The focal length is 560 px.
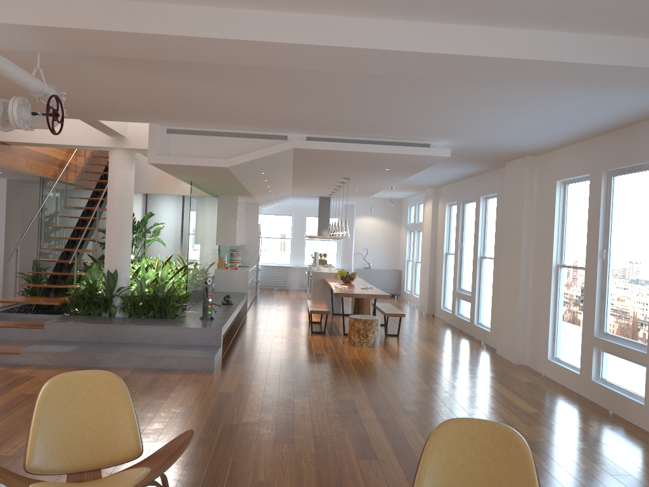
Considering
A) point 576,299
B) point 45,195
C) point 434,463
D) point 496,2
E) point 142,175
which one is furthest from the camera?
point 142,175

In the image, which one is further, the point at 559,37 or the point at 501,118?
the point at 501,118

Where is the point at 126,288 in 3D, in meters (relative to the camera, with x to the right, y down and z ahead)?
(-2.63, 0.59, 7.45)

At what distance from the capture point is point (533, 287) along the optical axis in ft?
23.5

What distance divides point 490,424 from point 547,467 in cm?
179

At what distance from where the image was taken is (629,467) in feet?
13.1

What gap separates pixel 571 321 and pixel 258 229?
8.72 metres

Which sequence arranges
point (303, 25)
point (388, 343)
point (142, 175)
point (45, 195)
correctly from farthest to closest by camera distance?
point (142, 175) → point (45, 195) → point (388, 343) → point (303, 25)

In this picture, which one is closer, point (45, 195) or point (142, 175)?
point (45, 195)

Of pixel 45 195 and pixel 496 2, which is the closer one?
pixel 496 2

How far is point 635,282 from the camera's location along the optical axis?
5.20 meters

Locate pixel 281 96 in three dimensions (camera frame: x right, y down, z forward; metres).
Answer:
(-0.36, -1.24, 4.75)

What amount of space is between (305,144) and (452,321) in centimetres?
563

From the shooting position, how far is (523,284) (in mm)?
7297

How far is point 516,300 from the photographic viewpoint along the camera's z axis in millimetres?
7365

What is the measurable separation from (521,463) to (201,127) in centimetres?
504

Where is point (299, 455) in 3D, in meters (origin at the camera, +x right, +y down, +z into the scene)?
(-0.17, 1.48, 3.93)

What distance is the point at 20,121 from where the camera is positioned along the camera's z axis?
365 cm

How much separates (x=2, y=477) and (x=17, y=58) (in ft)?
9.72

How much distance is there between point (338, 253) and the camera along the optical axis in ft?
53.9

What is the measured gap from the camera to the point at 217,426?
4.44 metres

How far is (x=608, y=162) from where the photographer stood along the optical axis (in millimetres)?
5594

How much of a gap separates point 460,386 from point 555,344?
1.46m
